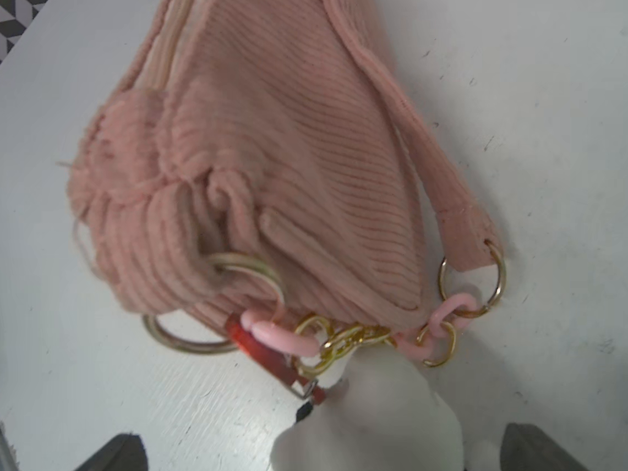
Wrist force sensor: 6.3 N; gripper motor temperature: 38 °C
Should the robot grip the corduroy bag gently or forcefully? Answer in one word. Gently
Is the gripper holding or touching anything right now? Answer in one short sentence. The gripper doesn't appear to be holding anything, with its two dark fingertips apart at the bottom of the view.
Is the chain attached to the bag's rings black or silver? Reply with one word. Gold
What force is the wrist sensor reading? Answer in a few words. 6.3 N
How far away does the table at pixel [599, 118] sit from the point where this was shot? Answer in a sentence. That's 175 mm.
